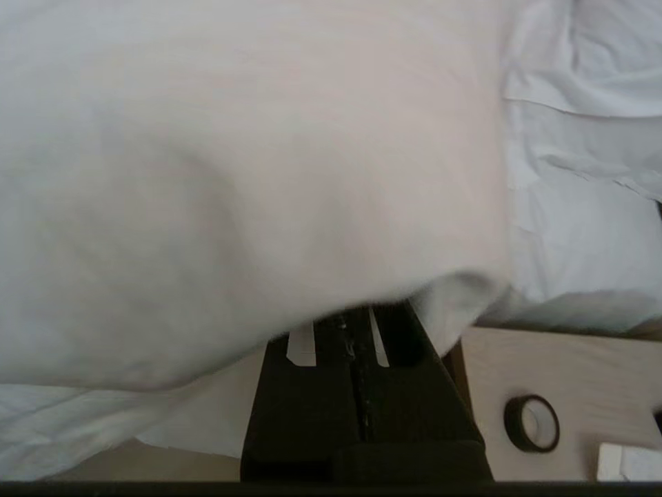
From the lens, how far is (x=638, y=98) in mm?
467

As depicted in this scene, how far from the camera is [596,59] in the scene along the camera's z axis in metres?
0.453

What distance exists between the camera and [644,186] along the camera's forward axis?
59.1cm

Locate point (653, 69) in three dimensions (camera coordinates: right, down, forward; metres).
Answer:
(0.316, -0.176, 0.452)

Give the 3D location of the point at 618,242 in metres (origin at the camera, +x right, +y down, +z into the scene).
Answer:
(0.348, -0.007, 0.554)

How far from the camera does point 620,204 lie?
57.5cm

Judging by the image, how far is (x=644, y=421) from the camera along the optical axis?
55.7 centimetres

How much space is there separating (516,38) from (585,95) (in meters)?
0.091

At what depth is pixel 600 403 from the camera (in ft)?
1.754

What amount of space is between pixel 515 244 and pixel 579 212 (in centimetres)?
10.5

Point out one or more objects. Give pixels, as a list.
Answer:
- duvet (169,193)

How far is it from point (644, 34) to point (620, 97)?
5.8 cm

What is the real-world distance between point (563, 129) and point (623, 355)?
318 millimetres

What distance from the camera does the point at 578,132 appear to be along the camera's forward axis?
1.608 feet

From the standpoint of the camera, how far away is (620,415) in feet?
1.776
